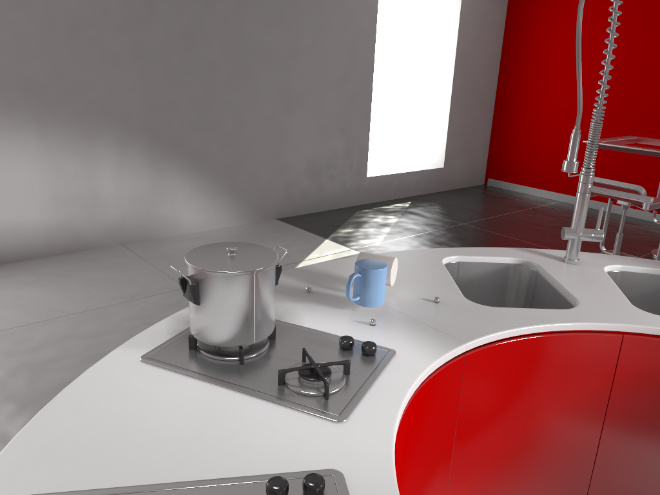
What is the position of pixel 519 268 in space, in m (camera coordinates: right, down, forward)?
(0.63, 0.07, 1.90)

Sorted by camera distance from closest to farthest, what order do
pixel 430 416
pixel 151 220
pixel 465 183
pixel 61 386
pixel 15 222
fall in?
pixel 430 416 → pixel 61 386 → pixel 15 222 → pixel 151 220 → pixel 465 183

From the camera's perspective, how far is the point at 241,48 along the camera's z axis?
15.8ft

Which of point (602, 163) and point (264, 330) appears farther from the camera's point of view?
point (602, 163)

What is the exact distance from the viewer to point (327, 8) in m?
5.26

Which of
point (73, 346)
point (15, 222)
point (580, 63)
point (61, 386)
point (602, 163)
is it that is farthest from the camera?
point (602, 163)

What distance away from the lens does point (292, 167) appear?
5485mm

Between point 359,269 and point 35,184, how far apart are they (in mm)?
3458

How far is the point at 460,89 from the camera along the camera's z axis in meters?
6.81

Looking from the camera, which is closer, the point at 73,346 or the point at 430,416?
the point at 430,416

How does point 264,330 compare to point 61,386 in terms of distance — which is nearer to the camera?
point 264,330

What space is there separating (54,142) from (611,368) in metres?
3.87

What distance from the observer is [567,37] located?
6.47 m

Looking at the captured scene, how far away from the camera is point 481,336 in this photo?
1.33 meters

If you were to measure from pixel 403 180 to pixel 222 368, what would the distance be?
18.5ft

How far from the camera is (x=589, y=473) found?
1.57m

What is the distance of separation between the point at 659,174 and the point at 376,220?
3057 mm

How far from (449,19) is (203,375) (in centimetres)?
638

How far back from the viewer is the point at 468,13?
6536mm

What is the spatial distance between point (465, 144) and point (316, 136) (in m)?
2.43

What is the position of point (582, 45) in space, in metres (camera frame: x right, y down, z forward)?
(2.81, -2.25, 6.36)

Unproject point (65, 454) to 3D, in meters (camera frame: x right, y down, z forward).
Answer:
(-0.41, 0.32, 0.88)

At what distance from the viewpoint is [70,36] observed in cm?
394
